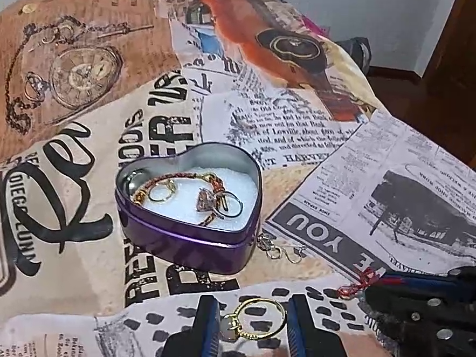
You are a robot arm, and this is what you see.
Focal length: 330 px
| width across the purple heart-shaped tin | 0.093 m |
